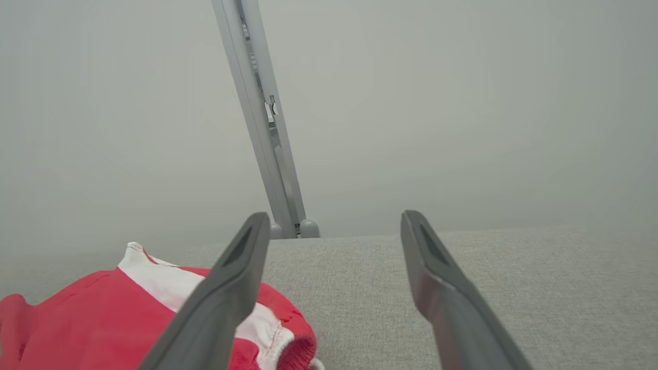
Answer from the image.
foreground pick, the surface at (487, 101) vs the surface at (381, 355):
surface at (381, 355)
camera depth of the garment at (86, 338) (inches):
8.9
Distance (the surface at (381, 355), the garment at (86, 338)) (inches):
8.2
